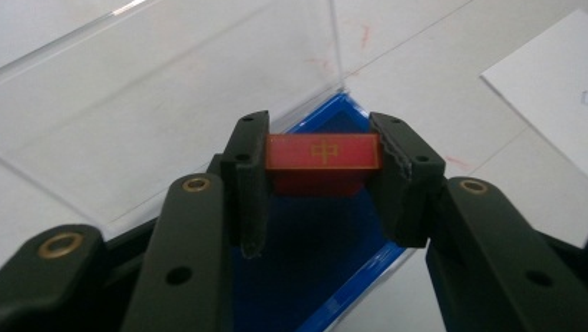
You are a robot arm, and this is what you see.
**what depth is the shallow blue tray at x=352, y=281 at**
around 13.8 cm

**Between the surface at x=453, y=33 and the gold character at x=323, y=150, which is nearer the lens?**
the gold character at x=323, y=150

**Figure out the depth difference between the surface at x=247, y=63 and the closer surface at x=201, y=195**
around 12.7 cm

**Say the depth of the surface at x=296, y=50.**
around 20.5 cm

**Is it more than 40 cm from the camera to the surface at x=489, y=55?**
no

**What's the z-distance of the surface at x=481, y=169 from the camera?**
around 17.4 cm

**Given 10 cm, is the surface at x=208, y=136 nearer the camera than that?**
no

